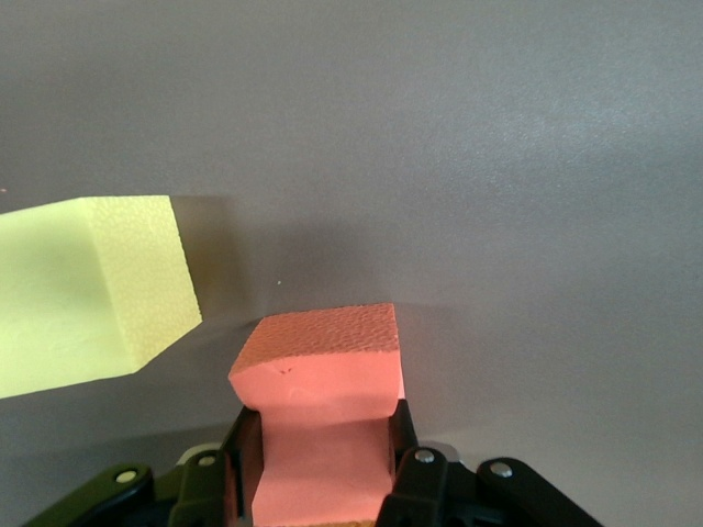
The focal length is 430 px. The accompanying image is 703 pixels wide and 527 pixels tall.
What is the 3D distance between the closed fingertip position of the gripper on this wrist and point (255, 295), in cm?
6.7

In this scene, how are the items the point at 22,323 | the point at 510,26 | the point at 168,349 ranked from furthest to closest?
1. the point at 168,349
2. the point at 510,26
3. the point at 22,323

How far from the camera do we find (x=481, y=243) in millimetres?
190

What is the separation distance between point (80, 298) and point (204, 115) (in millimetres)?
94

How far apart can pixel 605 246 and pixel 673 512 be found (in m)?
0.14

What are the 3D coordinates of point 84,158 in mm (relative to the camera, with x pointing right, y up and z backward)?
(-122, 48, -191)

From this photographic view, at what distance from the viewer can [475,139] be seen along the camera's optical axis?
0.601ft

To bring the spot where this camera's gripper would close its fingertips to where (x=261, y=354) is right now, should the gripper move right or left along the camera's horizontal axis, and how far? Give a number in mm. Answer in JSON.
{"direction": "left", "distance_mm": 21}

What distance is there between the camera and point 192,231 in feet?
0.64

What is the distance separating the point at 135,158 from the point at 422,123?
129mm

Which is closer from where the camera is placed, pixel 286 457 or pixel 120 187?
pixel 286 457

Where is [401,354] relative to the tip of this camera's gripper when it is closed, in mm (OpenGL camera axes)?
(33, 18, -35)

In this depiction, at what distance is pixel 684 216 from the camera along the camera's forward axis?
0.18 m

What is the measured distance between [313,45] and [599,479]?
9.52 inches

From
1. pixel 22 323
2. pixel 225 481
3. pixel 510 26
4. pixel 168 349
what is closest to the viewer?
pixel 225 481

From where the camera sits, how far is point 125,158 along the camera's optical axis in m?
0.19

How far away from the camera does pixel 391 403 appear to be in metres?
0.14

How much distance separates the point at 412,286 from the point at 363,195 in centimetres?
4.6

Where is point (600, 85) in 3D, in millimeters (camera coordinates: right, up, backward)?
(104, 76, -178)

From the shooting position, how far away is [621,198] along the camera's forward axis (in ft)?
0.60

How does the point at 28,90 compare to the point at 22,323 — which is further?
the point at 28,90

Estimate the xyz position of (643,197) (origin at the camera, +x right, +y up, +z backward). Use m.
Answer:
(0.126, 0.030, -0.184)

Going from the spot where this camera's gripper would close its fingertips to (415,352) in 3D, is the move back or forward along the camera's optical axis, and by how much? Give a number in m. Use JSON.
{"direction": "forward", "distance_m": 0.035}

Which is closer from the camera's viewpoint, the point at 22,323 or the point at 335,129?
the point at 22,323

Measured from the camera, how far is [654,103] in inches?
7.01

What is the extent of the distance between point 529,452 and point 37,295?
216 mm

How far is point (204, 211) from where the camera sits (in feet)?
0.63
